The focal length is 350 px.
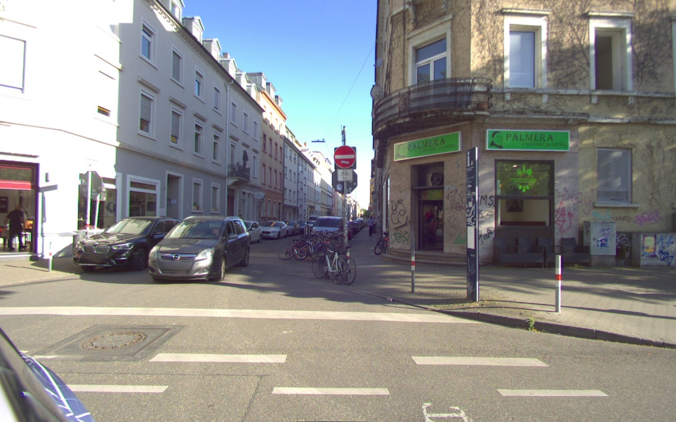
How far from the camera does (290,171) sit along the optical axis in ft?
157

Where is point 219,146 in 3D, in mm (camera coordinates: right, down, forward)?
(-8352, -4519, 25834)

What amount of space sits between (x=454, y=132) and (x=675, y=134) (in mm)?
6693

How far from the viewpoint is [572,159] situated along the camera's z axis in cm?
1056

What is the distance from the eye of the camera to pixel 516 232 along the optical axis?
34.2ft

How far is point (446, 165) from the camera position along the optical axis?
11688 millimetres

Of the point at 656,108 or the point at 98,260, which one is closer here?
the point at 98,260

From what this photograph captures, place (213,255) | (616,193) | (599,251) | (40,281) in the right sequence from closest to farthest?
1. (213,255)
2. (40,281)
3. (599,251)
4. (616,193)

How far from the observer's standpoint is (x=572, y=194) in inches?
415

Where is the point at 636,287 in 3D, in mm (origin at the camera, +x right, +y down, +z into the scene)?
(6920, 1714, 8000)

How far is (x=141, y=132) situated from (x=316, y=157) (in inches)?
2481

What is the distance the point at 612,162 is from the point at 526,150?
290 cm

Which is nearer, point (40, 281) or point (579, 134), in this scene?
point (40, 281)

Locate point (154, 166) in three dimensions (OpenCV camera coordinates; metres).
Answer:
(-9.09, -2.14, 17.89)

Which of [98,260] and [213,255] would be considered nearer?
[213,255]

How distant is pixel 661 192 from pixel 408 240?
7672 mm

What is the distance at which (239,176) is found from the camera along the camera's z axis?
26.9m

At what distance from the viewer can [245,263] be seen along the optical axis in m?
11.4

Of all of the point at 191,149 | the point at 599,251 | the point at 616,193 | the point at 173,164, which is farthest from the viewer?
the point at 191,149

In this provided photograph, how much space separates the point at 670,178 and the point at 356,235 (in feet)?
97.2

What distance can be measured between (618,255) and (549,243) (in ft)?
6.15

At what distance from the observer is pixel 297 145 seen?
5773 centimetres

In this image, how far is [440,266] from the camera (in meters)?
10.4
